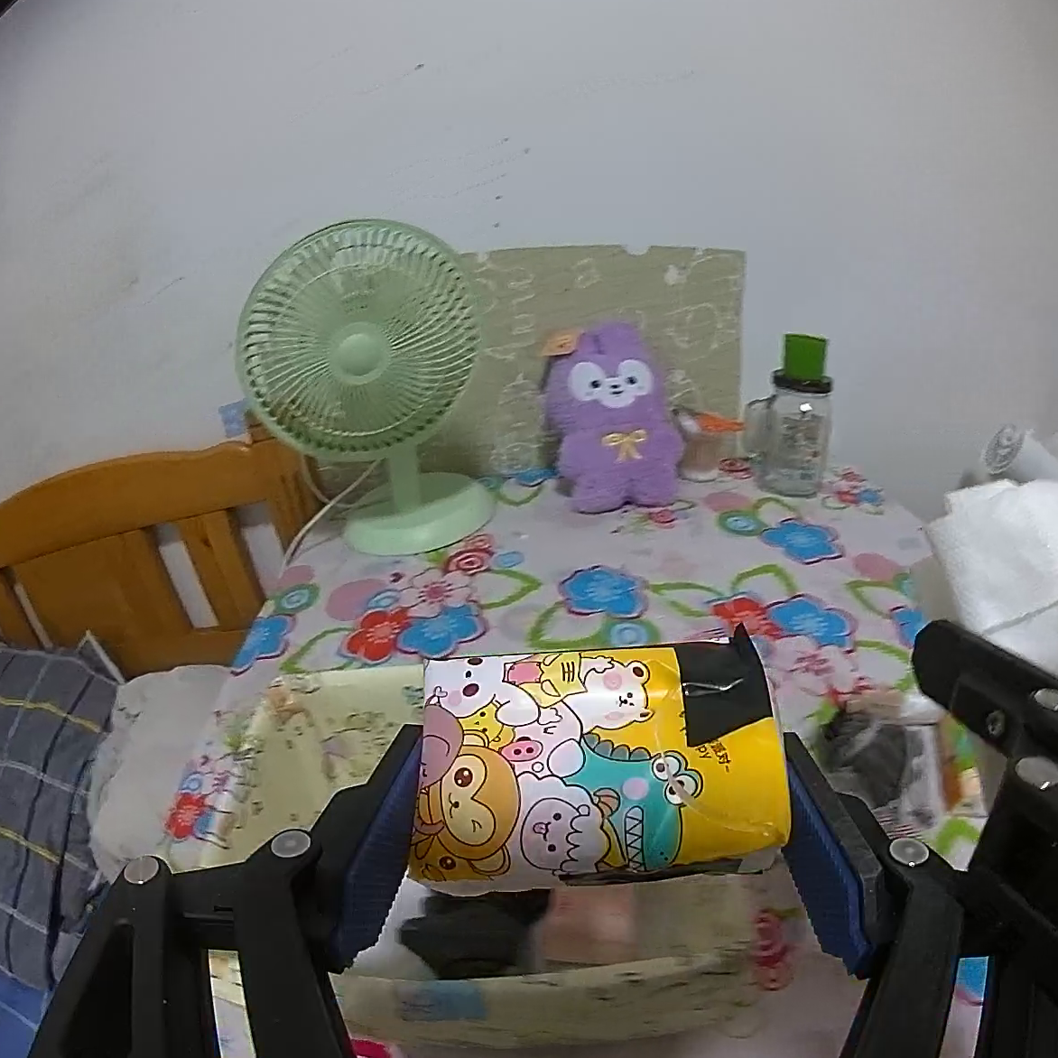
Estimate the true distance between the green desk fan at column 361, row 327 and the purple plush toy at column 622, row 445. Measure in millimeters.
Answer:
Approx. 294 mm
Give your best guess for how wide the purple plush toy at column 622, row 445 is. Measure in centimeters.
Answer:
Approx. 12.2 cm
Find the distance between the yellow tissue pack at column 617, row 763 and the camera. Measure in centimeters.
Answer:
Approx. 9.9 cm
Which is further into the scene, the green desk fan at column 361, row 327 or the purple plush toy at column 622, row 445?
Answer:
The purple plush toy
